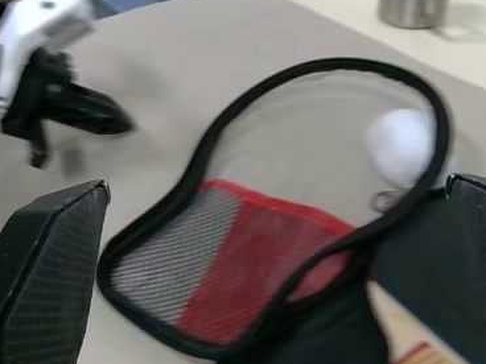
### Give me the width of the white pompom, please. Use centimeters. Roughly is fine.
5 cm.

